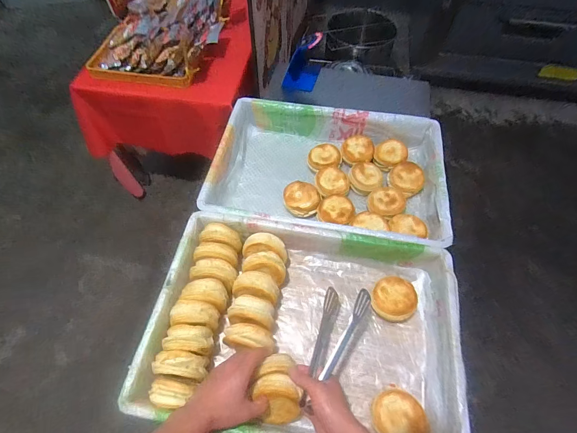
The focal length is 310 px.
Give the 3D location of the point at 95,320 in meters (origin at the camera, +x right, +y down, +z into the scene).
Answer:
(-0.974, 0.525, 1.555)

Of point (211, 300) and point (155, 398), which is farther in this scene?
point (211, 300)

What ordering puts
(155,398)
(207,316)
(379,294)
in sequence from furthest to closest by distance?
(379,294), (207,316), (155,398)

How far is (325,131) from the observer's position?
0.98 m

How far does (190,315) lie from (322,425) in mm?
313

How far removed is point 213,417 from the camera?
467 mm

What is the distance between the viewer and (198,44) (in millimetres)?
1303

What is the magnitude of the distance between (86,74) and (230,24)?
2.339ft

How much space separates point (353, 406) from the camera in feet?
2.04

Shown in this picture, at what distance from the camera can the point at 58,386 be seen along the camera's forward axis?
57.37 inches

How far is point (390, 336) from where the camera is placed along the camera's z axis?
69.4cm

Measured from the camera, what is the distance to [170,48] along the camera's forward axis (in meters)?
1.28

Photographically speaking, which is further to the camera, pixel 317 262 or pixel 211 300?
pixel 317 262

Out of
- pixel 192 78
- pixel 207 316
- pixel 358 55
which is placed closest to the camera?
pixel 207 316

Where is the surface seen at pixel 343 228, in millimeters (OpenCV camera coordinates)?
(127, 29, 709)

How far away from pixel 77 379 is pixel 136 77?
1432 millimetres

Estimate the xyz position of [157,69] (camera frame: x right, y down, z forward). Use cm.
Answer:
(-54.5, -61.0, 127.9)

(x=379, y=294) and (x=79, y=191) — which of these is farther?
(x=79, y=191)

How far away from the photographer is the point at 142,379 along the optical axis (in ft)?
1.86

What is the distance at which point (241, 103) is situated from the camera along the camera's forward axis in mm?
920

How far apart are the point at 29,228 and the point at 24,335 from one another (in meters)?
0.57

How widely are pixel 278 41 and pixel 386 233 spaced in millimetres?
1263

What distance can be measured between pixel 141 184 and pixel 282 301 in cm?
150.0
